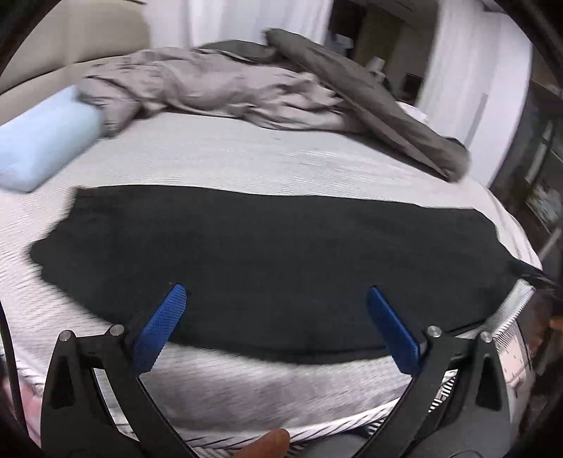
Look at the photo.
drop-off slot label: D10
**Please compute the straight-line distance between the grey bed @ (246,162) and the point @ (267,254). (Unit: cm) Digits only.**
27.5

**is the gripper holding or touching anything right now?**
No, its jaws are open and nothing is between them.

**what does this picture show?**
A wrist or hand-held gripper camera view of a bed with a dark piece of fabric spread across it and a crumpled grey cover behind.

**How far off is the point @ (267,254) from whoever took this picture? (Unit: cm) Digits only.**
28.0

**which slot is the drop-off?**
Slot D10

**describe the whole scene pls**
A dark cloth or garment lies spread out on a bed with a pale grey cover, with a bunched-up grey blanket and a light blue pillow-like item further back. White curtains hang in the background, and part of another dark gripper-like tool shows at the right edge. Two black gripper fingers with blue pads are in the foreground.

